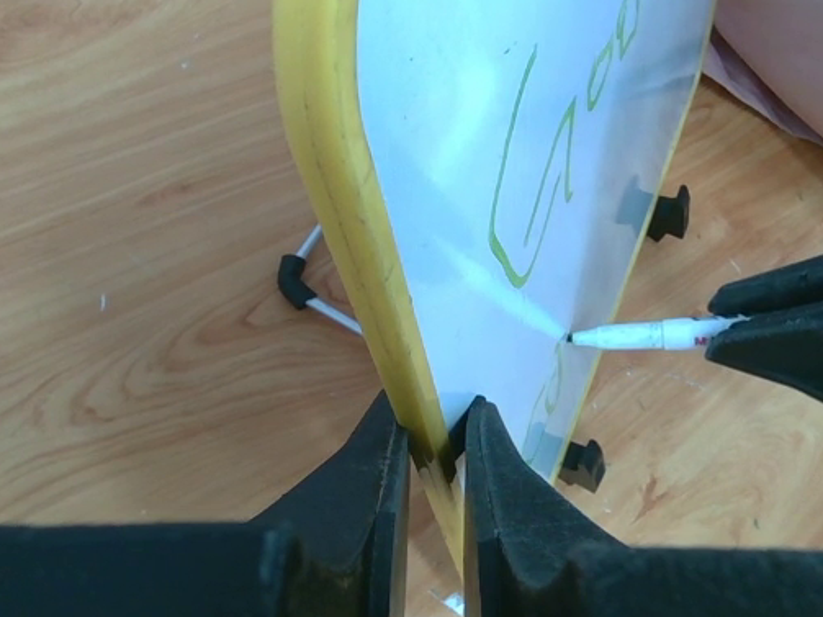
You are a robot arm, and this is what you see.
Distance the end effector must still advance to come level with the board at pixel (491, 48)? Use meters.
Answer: 0.016m.
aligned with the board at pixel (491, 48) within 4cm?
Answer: No.
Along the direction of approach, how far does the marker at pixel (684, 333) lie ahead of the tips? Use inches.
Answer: 2.2in.
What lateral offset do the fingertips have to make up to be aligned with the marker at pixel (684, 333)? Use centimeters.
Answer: Right by 7.5cm.
